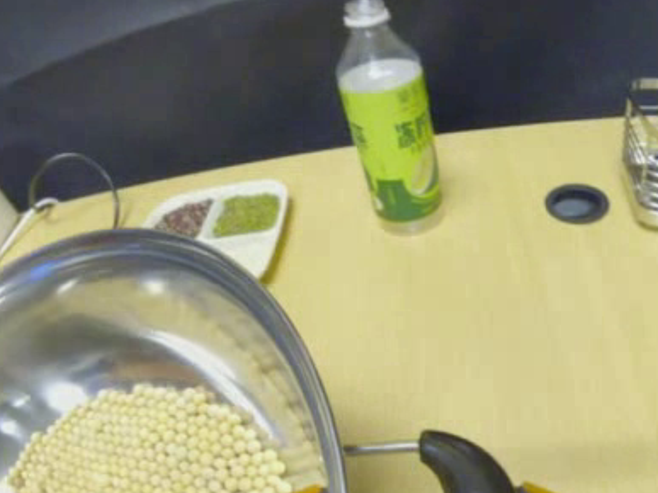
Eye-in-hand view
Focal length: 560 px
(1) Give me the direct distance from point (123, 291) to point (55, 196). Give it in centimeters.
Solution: It's about 70.8 centimeters.
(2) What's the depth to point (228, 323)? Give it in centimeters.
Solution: That's 21.1 centimeters.
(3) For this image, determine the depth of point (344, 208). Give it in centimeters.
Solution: Estimated at 52.7 centimeters.
